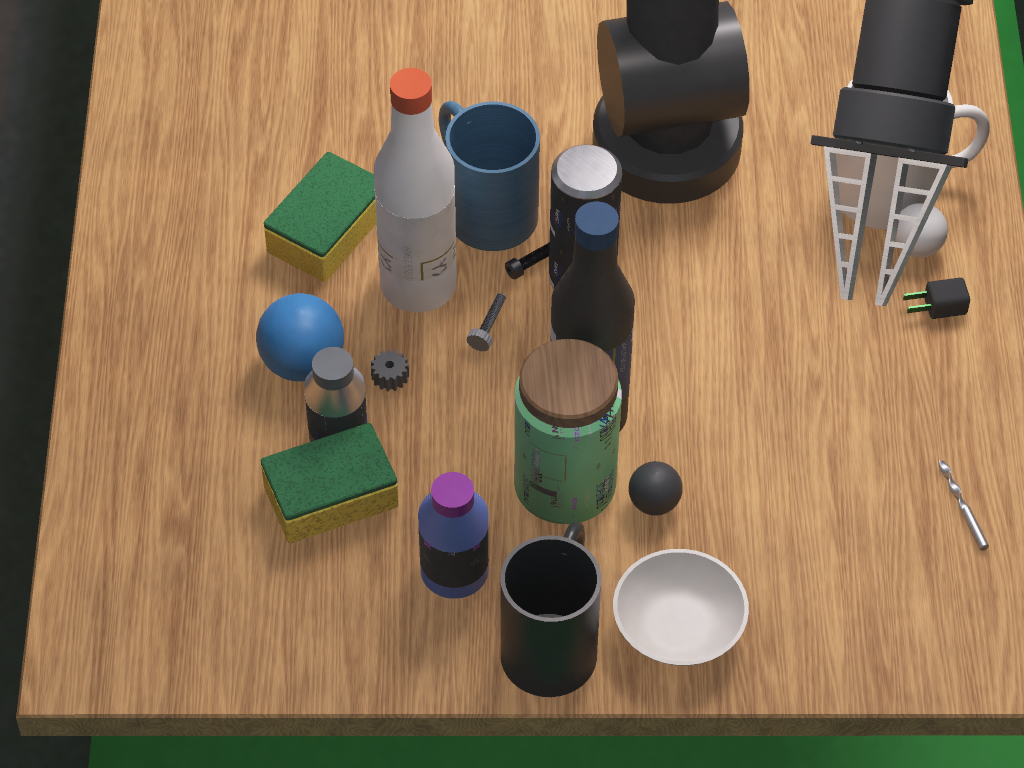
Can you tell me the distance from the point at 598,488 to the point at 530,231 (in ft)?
0.901

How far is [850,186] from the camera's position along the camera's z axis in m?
2.172

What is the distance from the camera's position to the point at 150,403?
2089mm

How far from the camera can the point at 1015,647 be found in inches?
77.44

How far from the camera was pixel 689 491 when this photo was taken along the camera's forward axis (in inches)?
80.48

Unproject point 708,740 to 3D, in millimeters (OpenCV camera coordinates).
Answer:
(194, 352, 2717)

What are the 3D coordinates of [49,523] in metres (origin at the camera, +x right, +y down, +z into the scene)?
(-0.340, 0.103, 2.026)

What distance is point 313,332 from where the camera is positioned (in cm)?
205.4

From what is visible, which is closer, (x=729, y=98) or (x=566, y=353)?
(x=566, y=353)

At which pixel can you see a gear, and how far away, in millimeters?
(389,370), 2090 millimeters

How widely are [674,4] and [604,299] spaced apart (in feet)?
0.888

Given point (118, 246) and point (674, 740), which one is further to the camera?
point (674, 740)

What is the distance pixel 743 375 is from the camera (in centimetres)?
210.7

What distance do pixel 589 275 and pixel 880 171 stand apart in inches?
12.82

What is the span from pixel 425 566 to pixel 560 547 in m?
0.119

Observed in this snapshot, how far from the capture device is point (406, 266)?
2096 mm

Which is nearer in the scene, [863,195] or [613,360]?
[863,195]

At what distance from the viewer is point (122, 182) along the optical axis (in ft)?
7.274
